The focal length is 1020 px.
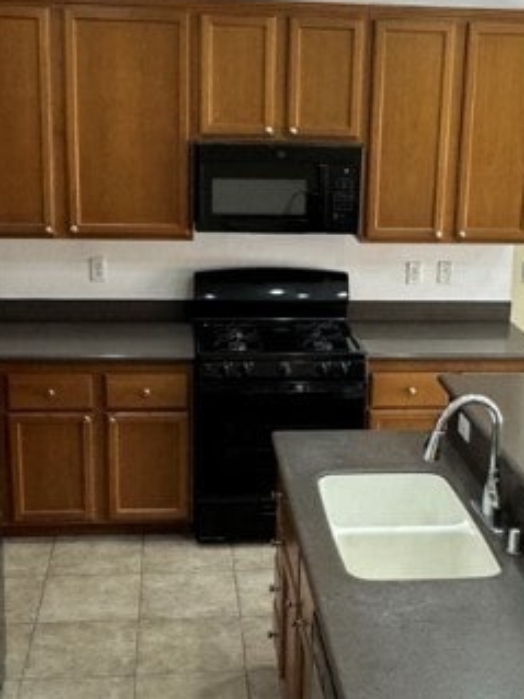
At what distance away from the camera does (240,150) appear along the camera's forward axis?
4.43 meters

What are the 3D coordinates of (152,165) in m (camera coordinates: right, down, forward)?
(-0.48, -0.81, 4.49)

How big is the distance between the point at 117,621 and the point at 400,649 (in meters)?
2.05

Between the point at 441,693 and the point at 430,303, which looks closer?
the point at 441,693

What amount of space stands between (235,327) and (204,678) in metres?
1.64

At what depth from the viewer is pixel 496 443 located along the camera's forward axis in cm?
270

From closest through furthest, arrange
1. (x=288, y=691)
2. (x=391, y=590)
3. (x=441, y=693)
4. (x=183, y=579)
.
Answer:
(x=441, y=693)
(x=391, y=590)
(x=288, y=691)
(x=183, y=579)

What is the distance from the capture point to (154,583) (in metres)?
4.24

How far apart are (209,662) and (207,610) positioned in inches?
14.8

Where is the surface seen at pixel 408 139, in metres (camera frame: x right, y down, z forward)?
(0.66, -0.94, 4.50)

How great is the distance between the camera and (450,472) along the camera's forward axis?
310cm

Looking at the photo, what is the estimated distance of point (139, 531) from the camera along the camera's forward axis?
4657 millimetres

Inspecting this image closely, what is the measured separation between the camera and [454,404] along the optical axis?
8.91 ft

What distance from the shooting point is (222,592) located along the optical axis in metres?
4.17

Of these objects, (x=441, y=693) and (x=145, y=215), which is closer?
(x=441, y=693)

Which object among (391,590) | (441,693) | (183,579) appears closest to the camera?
(441,693)

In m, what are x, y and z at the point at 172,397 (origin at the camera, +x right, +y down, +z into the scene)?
(-0.38, 0.21, 4.42)

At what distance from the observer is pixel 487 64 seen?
14.5ft

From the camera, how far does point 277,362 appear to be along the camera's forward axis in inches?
172

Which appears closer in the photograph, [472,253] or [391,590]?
[391,590]

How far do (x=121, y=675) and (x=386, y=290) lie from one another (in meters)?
2.26

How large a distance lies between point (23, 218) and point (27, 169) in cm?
21

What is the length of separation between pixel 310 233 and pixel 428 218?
1.79ft
